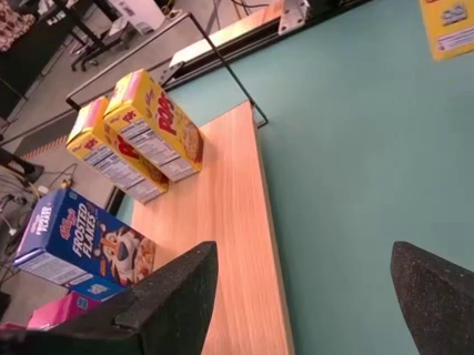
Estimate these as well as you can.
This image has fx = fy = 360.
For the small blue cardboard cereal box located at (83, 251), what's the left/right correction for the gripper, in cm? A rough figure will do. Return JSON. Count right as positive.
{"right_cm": -18}
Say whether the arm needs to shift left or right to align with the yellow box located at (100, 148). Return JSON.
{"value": "left"}
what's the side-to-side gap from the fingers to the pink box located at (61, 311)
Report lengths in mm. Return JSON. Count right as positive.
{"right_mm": -146}
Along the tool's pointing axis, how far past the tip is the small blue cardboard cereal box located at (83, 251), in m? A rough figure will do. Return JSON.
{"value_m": 0.19}
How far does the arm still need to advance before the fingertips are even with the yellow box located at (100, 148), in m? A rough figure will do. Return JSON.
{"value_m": 0.30}
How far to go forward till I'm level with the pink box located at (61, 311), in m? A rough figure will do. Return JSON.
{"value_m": 0.09}
